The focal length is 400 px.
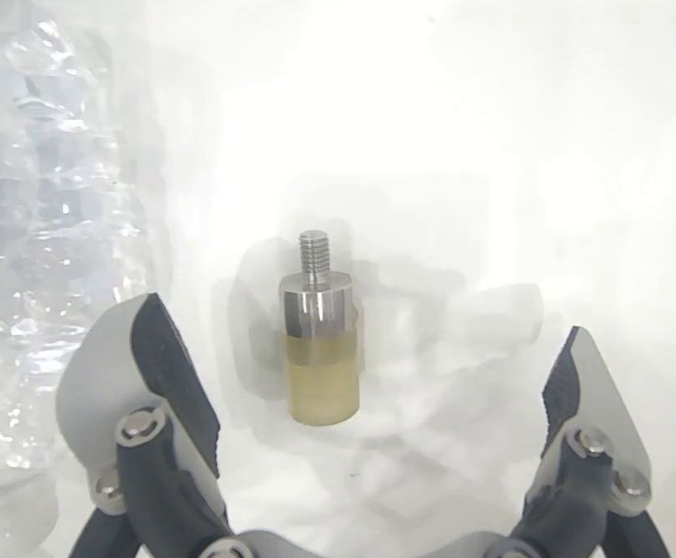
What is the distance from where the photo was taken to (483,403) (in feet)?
0.489

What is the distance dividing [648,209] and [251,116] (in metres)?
0.137

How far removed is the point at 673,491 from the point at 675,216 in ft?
0.395

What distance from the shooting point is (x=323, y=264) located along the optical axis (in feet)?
0.422

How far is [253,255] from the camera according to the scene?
5.88 inches

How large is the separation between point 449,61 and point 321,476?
0.543 ft

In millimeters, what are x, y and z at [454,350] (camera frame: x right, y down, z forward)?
(45, 27, 147)

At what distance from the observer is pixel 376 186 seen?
0.137m

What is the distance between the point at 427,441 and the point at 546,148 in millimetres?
119

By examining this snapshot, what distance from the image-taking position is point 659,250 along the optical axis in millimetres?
126

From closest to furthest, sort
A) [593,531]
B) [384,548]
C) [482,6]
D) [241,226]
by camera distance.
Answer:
1. [593,531]
2. [482,6]
3. [241,226]
4. [384,548]

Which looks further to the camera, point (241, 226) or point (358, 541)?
point (358, 541)

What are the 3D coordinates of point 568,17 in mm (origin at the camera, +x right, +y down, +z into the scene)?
(69, -79, 114)

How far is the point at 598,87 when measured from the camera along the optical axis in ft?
0.384

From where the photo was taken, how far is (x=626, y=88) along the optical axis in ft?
0.379

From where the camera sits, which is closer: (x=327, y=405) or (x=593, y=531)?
(x=593, y=531)

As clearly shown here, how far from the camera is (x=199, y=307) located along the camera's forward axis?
6.23 inches

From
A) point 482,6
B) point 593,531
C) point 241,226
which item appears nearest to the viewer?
point 593,531

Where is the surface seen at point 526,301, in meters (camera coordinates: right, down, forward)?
(0.069, 0.008, 0.138)

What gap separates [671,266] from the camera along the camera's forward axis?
0.414 ft

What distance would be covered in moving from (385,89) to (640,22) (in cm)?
8.0

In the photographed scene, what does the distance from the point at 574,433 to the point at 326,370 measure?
0.075 m

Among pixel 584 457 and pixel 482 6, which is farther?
pixel 482 6
